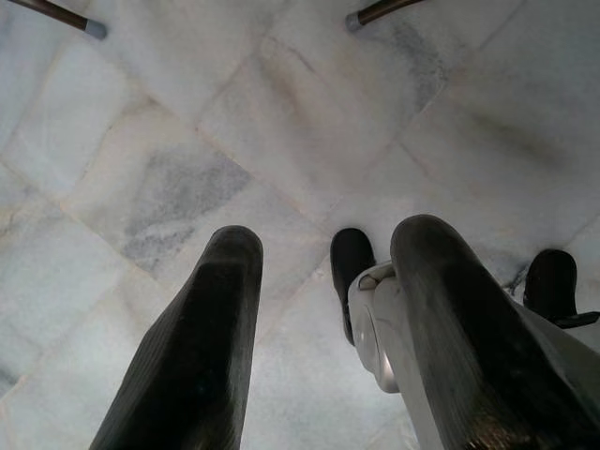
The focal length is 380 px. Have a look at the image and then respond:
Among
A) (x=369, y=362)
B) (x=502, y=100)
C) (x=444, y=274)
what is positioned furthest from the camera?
(x=502, y=100)

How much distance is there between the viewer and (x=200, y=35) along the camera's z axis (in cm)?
63.5

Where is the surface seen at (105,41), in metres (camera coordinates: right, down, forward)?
(-0.339, -0.313, 0.644)

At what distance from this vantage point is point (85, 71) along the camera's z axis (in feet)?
2.127

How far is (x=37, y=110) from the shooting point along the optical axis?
0.657 m

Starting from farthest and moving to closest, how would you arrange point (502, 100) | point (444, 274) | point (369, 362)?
point (502, 100) > point (369, 362) > point (444, 274)

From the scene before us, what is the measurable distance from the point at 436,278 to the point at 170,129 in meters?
0.644

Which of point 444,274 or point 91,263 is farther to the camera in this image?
point 91,263

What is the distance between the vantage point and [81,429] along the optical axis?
0.668 meters

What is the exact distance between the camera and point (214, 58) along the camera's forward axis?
2.084ft

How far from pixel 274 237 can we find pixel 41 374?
481mm

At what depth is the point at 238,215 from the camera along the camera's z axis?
0.641 m

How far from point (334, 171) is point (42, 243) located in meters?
0.523

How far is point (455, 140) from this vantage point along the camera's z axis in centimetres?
61.4

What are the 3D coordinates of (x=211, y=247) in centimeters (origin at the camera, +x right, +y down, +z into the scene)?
(-2.1, 0.5, 8.8)

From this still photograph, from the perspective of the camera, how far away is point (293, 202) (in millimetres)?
635

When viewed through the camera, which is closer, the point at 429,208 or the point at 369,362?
the point at 369,362

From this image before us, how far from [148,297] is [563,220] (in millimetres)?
698

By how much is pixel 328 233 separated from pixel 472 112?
303mm

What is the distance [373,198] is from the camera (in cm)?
62.6

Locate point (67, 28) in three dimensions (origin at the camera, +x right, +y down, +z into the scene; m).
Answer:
(-0.406, -0.337, 0.648)

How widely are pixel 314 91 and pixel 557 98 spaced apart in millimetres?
387
